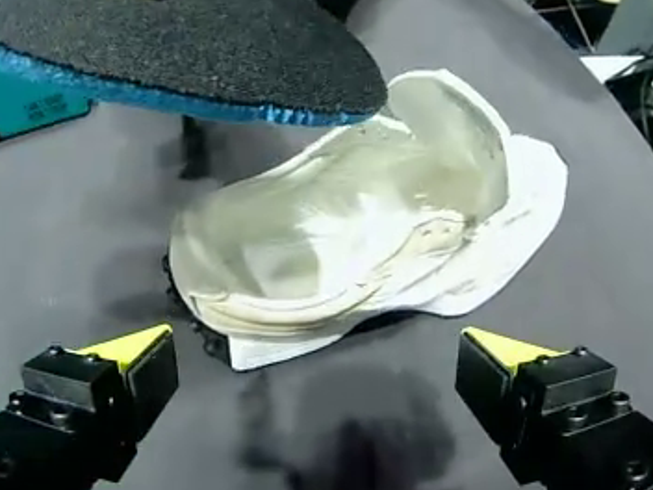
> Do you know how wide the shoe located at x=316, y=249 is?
~111 millimeters
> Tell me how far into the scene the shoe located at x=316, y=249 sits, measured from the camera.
~206 millimeters
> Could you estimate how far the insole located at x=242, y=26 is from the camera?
~96 millimeters
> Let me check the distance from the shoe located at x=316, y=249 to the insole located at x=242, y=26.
~134 millimeters
